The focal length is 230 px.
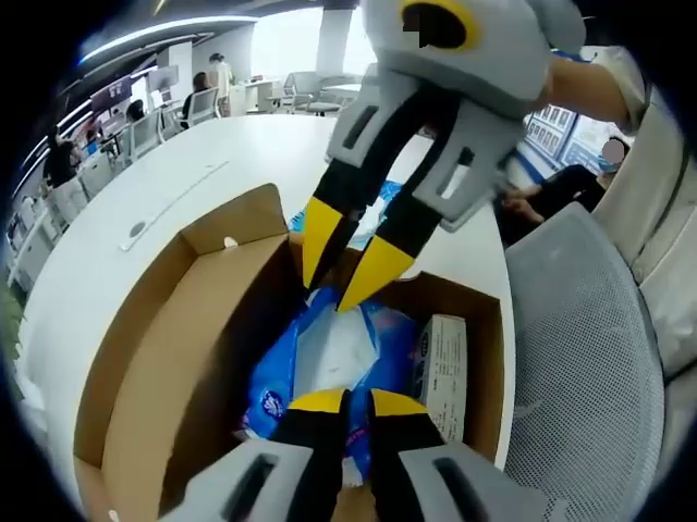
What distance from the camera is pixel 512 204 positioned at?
2.456ft

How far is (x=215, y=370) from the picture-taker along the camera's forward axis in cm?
9.6

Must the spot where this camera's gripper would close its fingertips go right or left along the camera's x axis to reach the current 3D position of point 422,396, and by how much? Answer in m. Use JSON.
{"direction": "right", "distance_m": 0.041}

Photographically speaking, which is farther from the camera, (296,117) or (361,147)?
(296,117)

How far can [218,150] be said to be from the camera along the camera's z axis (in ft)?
1.422

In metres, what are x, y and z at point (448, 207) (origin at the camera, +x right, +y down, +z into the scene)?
(0.037, -0.032, 0.087)

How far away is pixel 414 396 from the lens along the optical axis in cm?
13.6

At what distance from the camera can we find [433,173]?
85mm

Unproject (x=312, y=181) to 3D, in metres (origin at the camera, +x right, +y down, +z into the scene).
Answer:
(-0.080, -0.174, 0.355)

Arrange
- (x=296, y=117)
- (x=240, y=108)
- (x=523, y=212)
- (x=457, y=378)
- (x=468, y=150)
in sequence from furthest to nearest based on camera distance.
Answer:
(x=240, y=108)
(x=523, y=212)
(x=296, y=117)
(x=457, y=378)
(x=468, y=150)

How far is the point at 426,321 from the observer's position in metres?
0.171

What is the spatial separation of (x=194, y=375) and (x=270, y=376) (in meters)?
0.045

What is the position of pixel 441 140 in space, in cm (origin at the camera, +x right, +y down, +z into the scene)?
(3.6, -6.3, 8.2)

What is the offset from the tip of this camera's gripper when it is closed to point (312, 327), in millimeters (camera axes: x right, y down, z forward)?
(-27, -23, 16)

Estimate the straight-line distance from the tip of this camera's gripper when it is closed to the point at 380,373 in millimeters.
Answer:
16

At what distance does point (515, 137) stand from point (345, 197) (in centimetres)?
8.4

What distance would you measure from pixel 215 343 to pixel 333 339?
0.069m

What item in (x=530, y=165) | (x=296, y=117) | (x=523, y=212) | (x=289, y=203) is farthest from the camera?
(x=530, y=165)

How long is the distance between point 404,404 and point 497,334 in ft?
0.267

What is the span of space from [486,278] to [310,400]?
0.268 meters

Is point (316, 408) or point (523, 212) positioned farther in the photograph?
point (523, 212)

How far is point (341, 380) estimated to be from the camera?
12.2cm

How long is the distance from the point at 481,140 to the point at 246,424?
195mm

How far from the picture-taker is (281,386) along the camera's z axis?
115 millimetres

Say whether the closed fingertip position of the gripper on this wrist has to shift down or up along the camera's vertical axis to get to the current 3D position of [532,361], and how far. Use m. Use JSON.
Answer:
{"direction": "down", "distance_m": 0.045}

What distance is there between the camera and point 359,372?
0.126m

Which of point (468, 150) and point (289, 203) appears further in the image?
point (289, 203)
